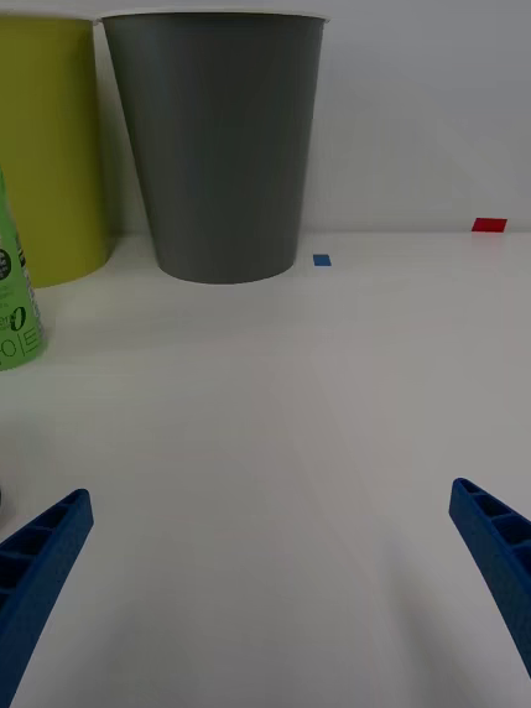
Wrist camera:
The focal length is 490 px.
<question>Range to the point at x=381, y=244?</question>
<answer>Roughly 60.7 cm from the viewpoint.</answer>
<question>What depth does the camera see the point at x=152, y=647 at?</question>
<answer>Looks like 18.7 cm.</answer>
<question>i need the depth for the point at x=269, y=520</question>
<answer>Estimated at 23.9 cm.</answer>
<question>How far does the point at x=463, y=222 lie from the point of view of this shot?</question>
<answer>Roughly 65.0 cm.</answer>
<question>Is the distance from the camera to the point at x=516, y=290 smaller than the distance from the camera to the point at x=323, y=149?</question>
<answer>yes</answer>
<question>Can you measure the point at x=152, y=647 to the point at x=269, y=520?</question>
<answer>Best guess: 7.6 cm.</answer>
